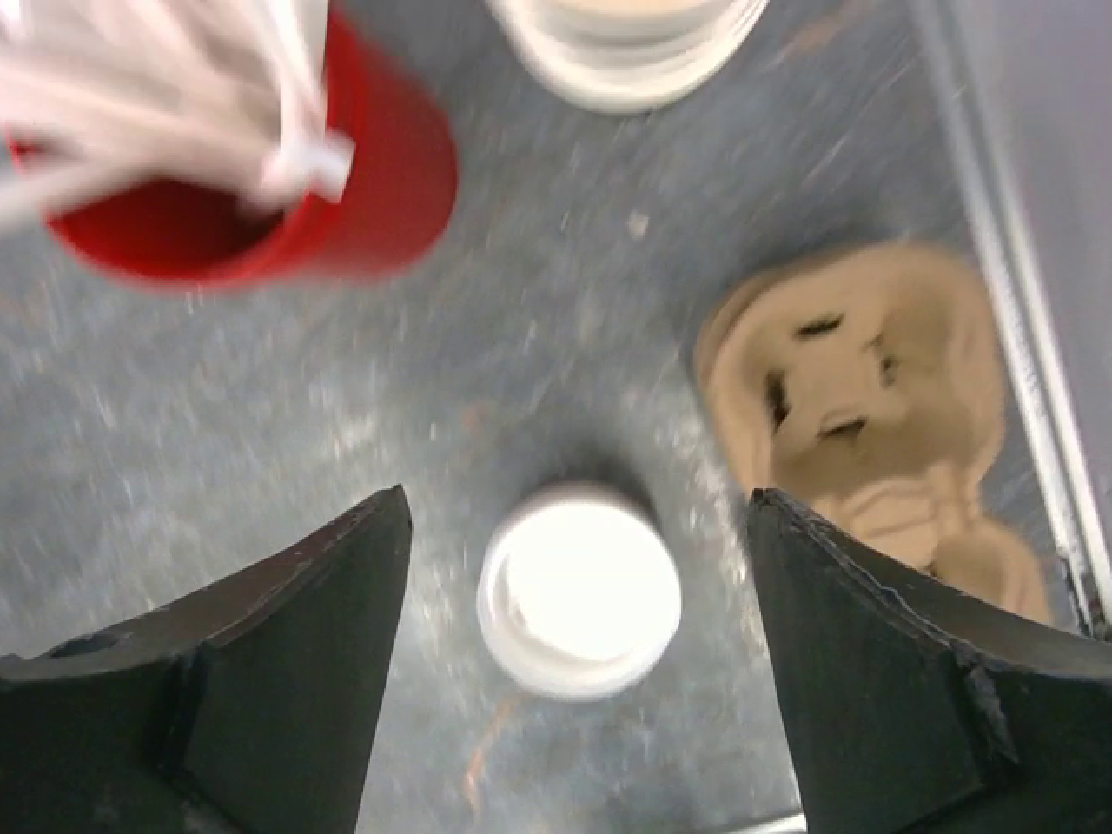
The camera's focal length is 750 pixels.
Question: The smooth white plastic lid at (581, 586) — how wide is it in reality in m? Return JSON.
Answer: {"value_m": 0.095}

